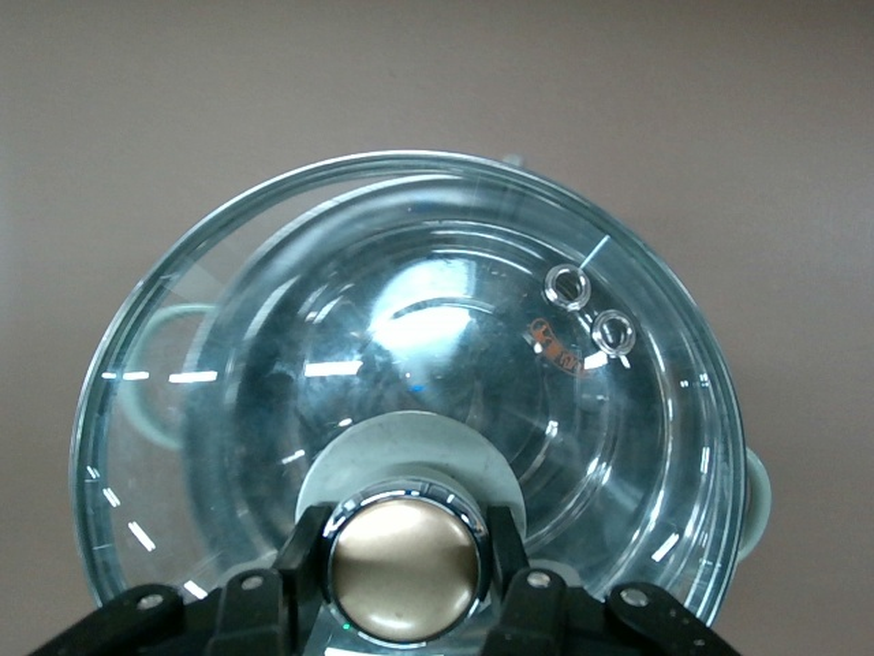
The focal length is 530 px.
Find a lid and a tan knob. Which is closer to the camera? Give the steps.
Lid: pixel (374, 286), depth ≈ 22.8 cm
Tan knob: pixel (404, 567), depth ≈ 13.5 cm
Compare the depths: 13.5 < 22.8
Answer: tan knob
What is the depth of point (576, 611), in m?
0.110
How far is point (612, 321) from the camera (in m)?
0.210
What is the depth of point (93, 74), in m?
0.354
